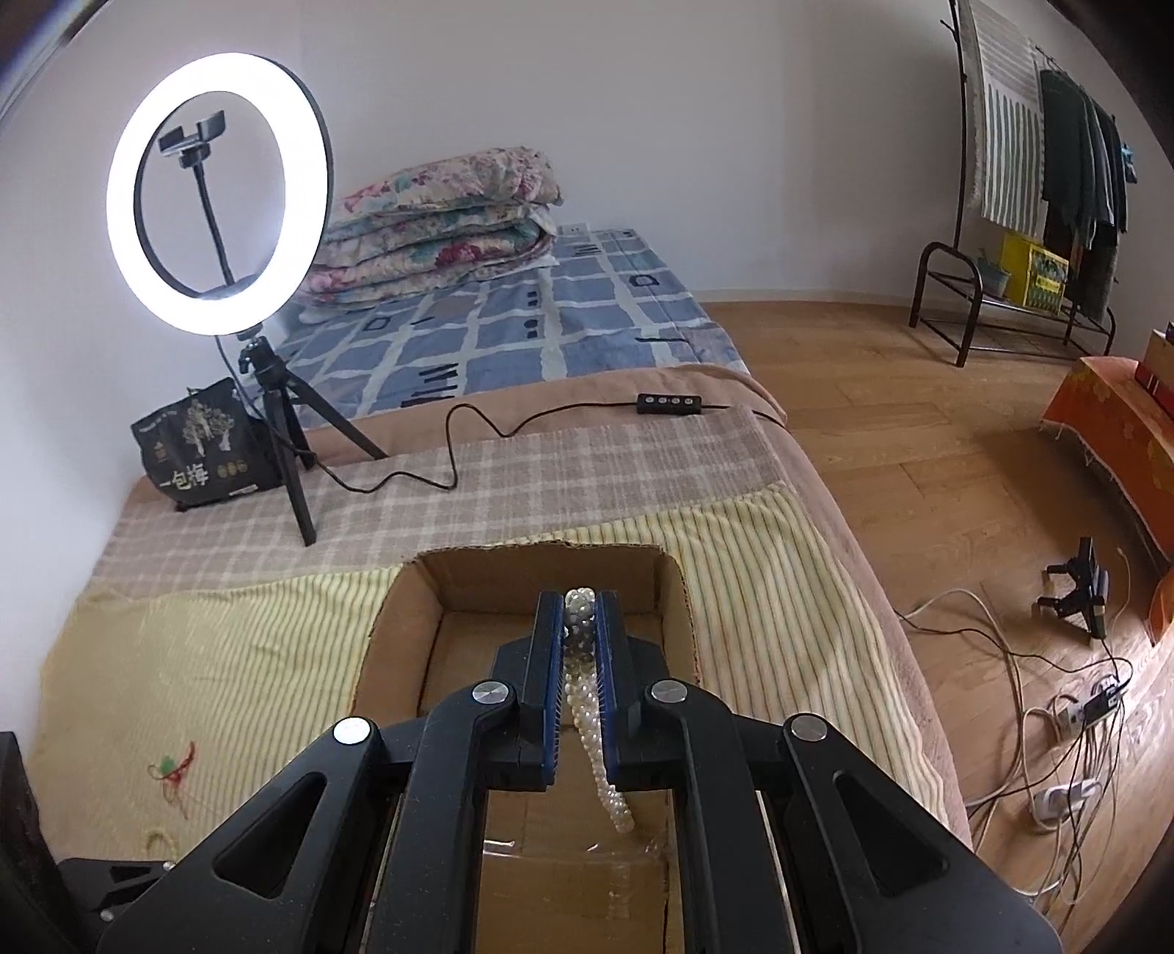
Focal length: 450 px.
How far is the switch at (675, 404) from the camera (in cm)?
47.0
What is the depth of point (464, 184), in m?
0.81
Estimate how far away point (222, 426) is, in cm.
40.6
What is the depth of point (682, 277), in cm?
145.7
